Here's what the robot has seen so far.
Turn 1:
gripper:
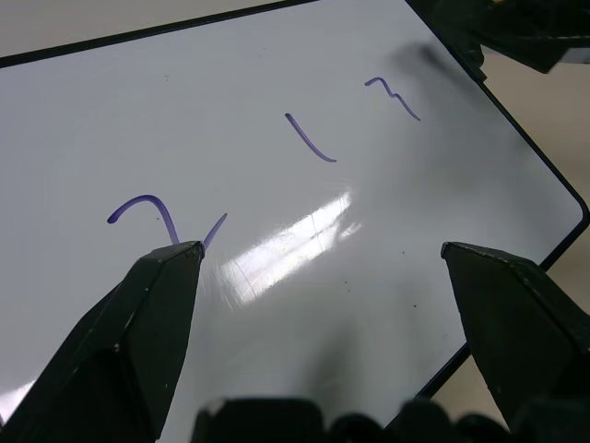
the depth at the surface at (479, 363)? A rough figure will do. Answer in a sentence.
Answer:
The image puts the surface at (479, 363) at a depth of 0.08m.
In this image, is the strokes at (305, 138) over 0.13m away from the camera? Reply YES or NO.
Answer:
YES.
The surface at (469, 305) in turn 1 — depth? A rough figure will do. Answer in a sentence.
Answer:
The z-distance from the camera to the surface at (469, 305) in turn 1 is 0.09m.
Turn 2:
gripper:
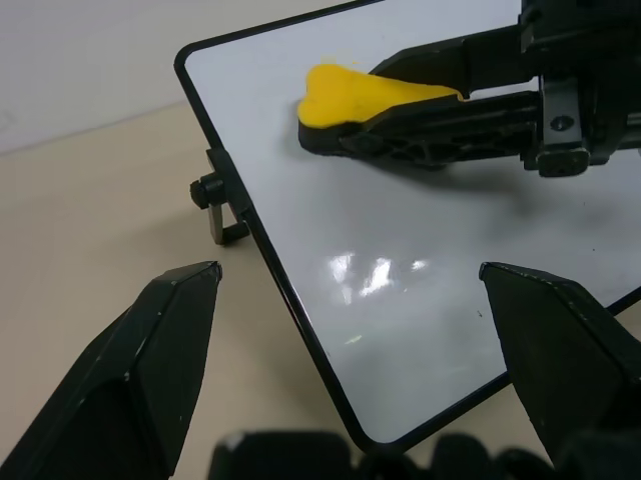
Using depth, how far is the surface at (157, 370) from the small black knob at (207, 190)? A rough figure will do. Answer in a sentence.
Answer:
In the real scene, the surface at (157, 370) and the small black knob at (207, 190) are separated by 0.11m, point to point.
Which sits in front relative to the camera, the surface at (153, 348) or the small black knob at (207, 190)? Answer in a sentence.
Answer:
Between the surface at (153, 348) and the small black knob at (207, 190), the lens is nearest to the surface at (153, 348).
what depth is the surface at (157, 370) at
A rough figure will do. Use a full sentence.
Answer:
The camera's distance to the surface at (157, 370) comes out to 0.07m.
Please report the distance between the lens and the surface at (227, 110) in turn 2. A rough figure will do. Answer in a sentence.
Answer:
Seen from the camera, the surface at (227, 110) in turn 2 lies at a depth of 0.18m.
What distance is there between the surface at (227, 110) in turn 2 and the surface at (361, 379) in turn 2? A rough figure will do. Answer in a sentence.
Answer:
The distance from the surface at (227, 110) in turn 2 to the surface at (361, 379) in turn 2 is 0.13m.
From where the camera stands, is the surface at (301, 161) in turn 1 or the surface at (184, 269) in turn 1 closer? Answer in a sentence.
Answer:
Checking the surface at (301, 161) in turn 1 against the surface at (184, 269) in turn 1, the one with less depth is the surface at (184, 269) in turn 1.
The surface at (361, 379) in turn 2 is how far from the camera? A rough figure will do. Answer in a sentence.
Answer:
The surface at (361, 379) in turn 2 has a depth from the camera of 0.15m.
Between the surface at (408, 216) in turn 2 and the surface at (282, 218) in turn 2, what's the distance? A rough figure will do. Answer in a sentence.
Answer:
distance from the surface at (408, 216) in turn 2 to the surface at (282, 218) in turn 2 is roughly 0.05m
